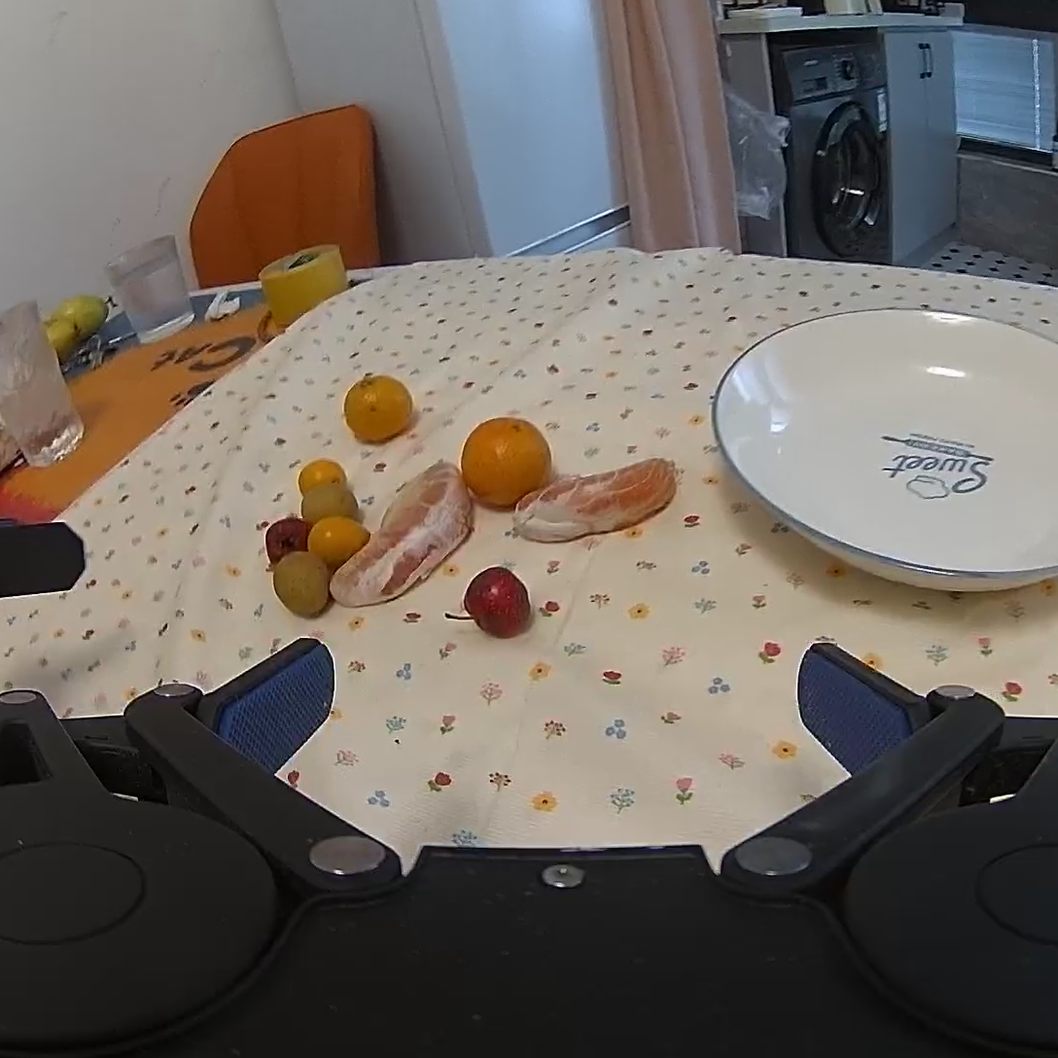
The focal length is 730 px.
(1) To drag the small dark red fruit at pixel (495, 601) away from the yellow tape roll, should I pull it leftward in the picture?
Solution: No.
(2) After swapping the yellow tape roll with the small dark red fruit at pixel (495, 601), is the small dark red fruit at pixel (495, 601) on the right or left side of the yellow tape roll, as seen by the camera?
Solution: Left.
(3) With focus locked on the yellow tape roll, does the small dark red fruit at pixel (495, 601) sit in front of the focus or behind the focus?
Solution: In front of the focus.
